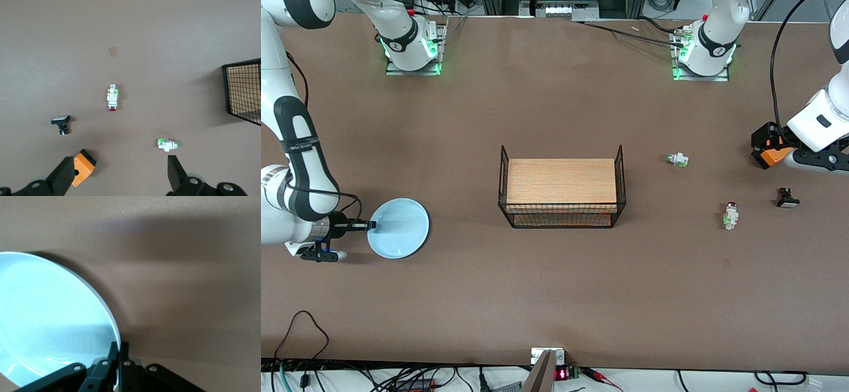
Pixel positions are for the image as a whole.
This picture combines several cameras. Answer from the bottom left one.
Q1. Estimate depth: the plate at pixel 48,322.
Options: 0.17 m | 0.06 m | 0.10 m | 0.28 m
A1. 0.17 m

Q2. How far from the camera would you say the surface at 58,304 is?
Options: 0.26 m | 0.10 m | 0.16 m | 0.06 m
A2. 0.16 m

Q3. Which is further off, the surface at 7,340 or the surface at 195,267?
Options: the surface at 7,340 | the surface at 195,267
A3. the surface at 7,340

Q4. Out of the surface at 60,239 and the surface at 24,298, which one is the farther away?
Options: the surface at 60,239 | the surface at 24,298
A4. the surface at 24,298

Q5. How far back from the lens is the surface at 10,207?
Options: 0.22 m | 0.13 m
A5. 0.13 m

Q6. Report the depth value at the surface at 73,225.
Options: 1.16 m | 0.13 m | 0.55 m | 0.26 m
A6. 0.13 m

